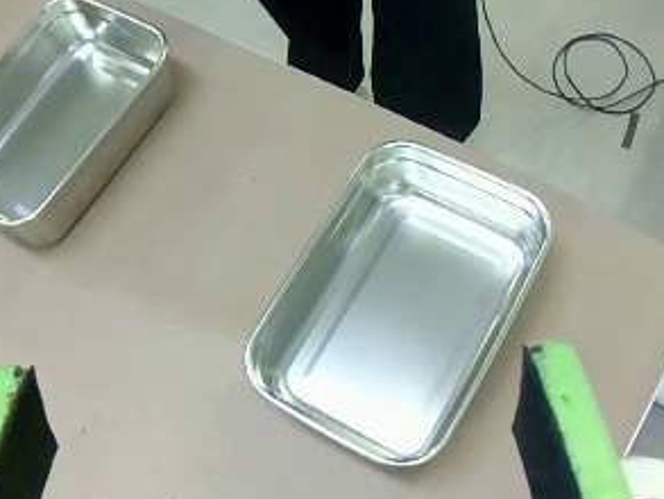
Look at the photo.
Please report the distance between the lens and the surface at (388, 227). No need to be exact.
0.55 meters
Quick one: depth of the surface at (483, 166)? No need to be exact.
0.56 meters
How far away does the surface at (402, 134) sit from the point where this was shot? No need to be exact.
0.57 meters
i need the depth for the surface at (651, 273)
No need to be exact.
0.52 meters
